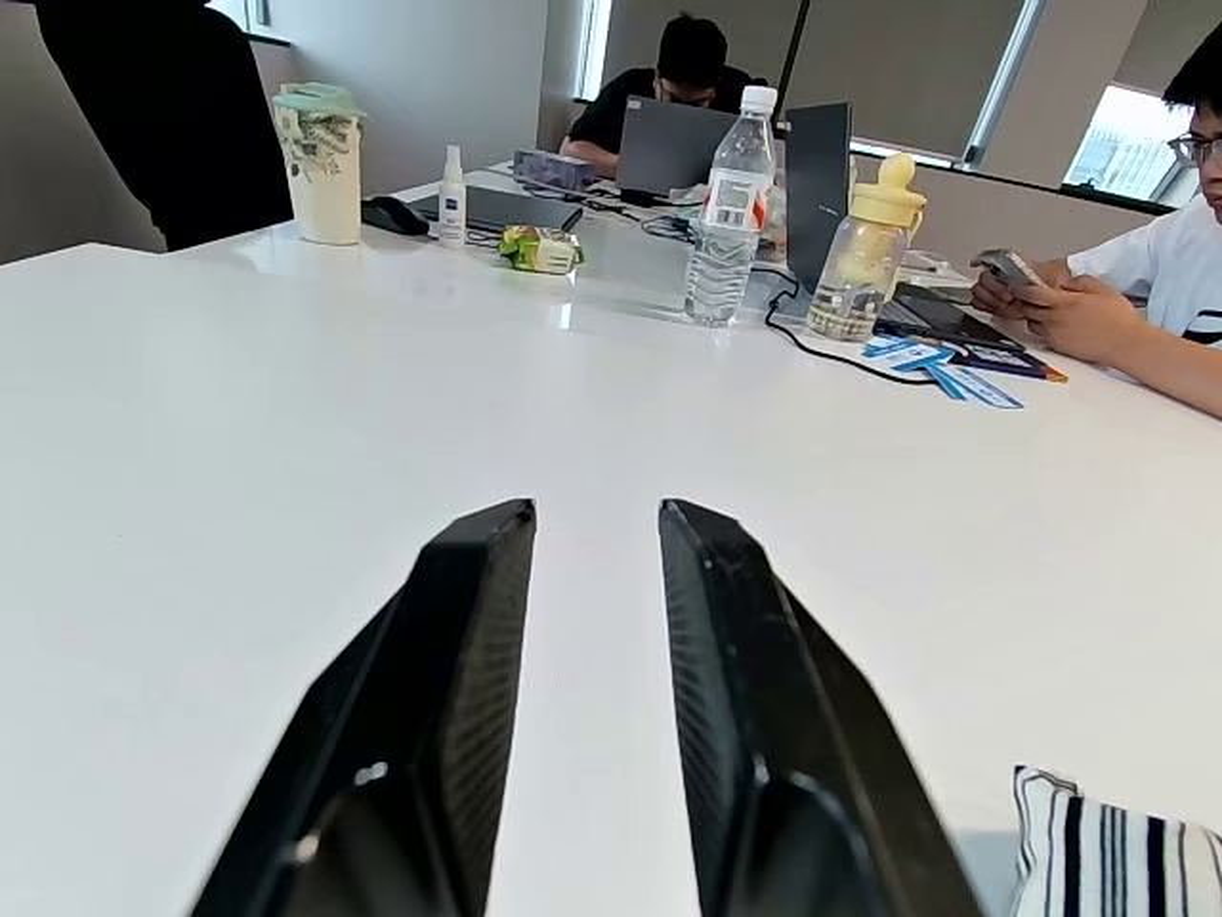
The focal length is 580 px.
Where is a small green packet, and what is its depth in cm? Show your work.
Position in the image: (537, 249)
Edges: (501, 245), (583, 255)
Apparent size = √((583 − 501)² + (255 − 245)²) = 83 px
Physical size ≈ 9.7 cm
Depth = focal length × physical size ÷ apparent size = 580 × 9.7 ÷ 83 = 67.8 cm
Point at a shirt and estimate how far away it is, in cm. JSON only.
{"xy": [1169, 262], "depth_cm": 89.1}
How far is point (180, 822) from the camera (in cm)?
15.9
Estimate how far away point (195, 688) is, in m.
0.193
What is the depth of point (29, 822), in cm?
15.2
